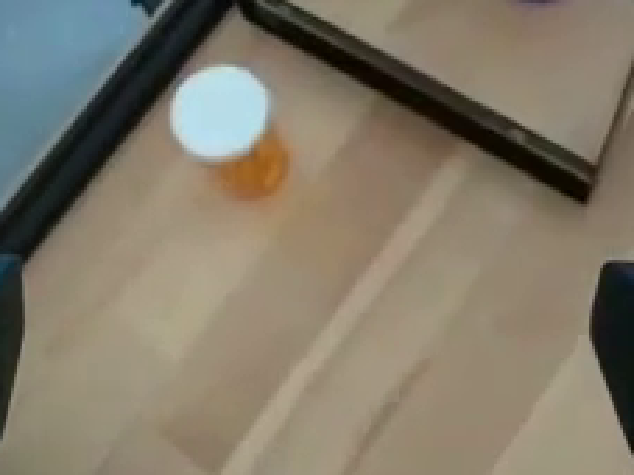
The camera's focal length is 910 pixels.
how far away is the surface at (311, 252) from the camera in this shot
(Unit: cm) 44.2 centimeters
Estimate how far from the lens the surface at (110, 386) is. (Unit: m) 0.436 meters
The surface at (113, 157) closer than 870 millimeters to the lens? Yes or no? yes
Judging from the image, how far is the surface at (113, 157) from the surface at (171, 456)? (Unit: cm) 15.7 centimeters
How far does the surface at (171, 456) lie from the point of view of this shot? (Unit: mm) 422 millimeters
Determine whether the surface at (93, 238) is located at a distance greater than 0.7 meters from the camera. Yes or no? no
